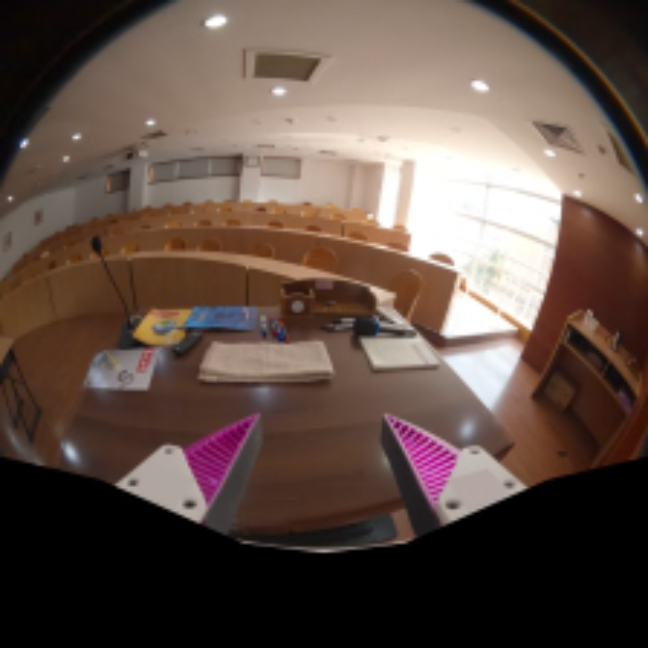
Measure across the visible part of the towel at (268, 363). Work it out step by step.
Physical size: about 37.6 cm
Opposite edges: (203, 363), (331, 363)
Size in pixels = 331 - 203 = 128 px
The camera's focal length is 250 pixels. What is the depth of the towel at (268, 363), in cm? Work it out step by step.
Depth = focal length * physical size / size in pixels = 250 * 37.6 / 128 = 73.4 cm
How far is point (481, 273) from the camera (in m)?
4.318
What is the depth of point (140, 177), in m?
4.755
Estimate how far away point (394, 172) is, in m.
5.872
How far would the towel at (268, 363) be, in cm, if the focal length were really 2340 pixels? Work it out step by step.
Depth = focal length * physical size / size in pixels = 2340 * 37.6 / 128 = 687.4 cm
